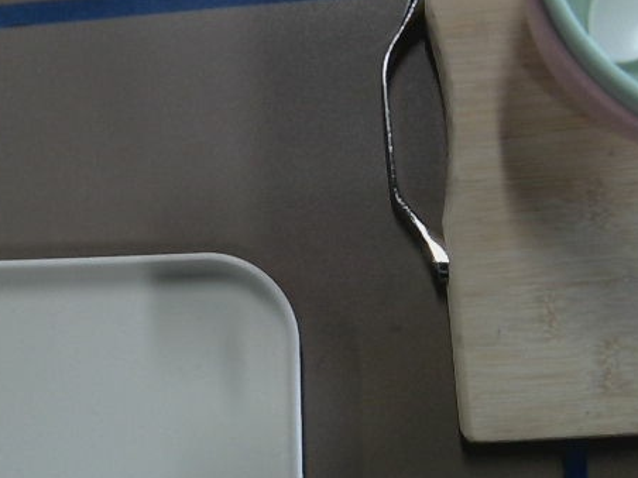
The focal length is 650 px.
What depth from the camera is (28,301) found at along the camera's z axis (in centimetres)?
26.2

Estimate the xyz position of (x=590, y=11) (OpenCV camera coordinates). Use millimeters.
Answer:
(86, -72, 209)

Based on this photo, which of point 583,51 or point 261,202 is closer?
point 583,51

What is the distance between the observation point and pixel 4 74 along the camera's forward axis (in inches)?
10.70

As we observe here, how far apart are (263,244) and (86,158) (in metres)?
0.081

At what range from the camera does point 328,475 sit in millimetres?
246

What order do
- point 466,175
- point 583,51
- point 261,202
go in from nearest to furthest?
point 583,51 < point 466,175 < point 261,202

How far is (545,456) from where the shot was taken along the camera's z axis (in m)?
0.239

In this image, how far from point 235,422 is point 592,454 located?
0.133 metres

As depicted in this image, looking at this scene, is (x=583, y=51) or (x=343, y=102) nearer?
(x=583, y=51)

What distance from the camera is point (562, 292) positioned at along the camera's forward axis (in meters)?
0.230

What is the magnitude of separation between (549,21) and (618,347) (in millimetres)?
117

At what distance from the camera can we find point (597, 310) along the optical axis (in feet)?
0.748

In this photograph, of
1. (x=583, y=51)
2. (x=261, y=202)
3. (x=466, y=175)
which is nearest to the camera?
(x=583, y=51)

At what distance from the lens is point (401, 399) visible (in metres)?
0.246

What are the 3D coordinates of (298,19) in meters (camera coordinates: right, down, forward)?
(-0.008, -0.088, 0.262)

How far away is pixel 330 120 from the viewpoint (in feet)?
0.845

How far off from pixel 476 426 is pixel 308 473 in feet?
0.218

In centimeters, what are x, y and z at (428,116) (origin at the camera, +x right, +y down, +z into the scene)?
(4.2, -4.7, 25.4)

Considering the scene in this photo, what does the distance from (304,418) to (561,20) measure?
0.163 meters

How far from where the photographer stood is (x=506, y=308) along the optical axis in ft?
0.757

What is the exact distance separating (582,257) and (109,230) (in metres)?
0.180
